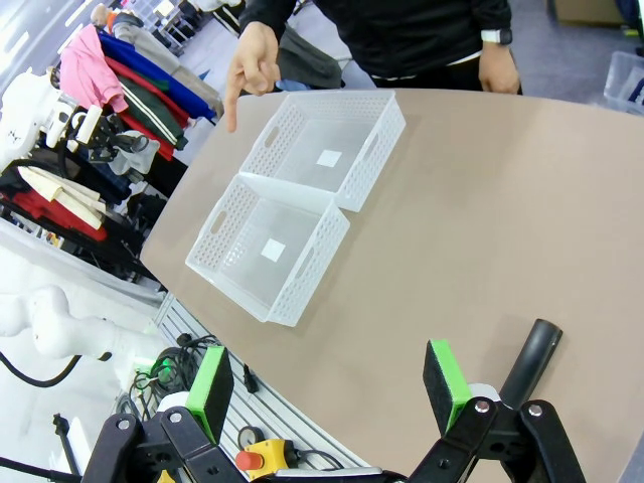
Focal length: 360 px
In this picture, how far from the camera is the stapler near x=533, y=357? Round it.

32 cm, roughly.

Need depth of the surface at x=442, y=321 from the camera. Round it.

Close to 44 cm.

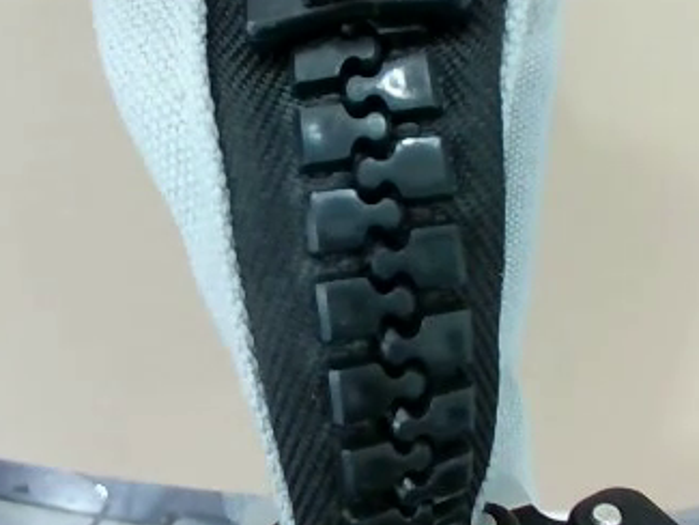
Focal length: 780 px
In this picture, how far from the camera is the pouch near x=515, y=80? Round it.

8 cm, roughly.

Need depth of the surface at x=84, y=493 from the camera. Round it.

Close to 163 cm.

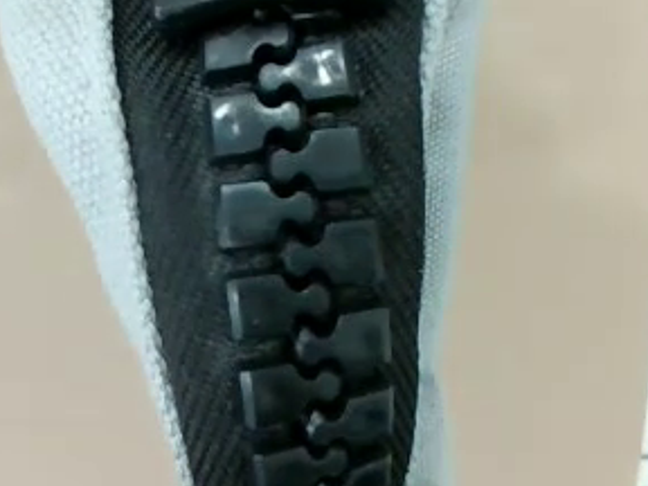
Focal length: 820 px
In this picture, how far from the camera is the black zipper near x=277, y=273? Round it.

8 cm, roughly.

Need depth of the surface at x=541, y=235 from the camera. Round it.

Close to 34 cm.

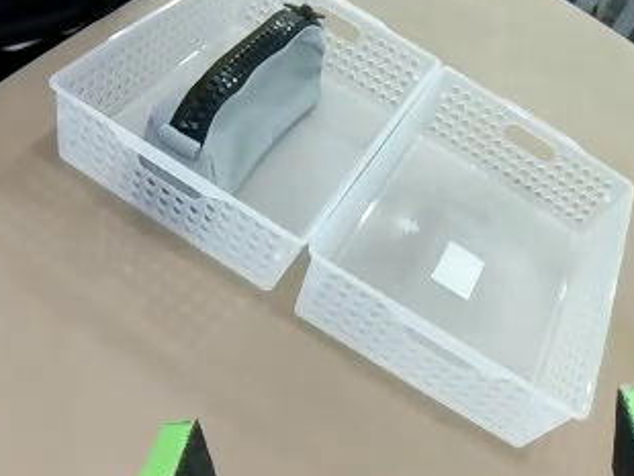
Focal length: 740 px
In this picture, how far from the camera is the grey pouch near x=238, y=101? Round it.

53 cm, roughly.

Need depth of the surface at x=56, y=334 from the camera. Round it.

Close to 45 cm.

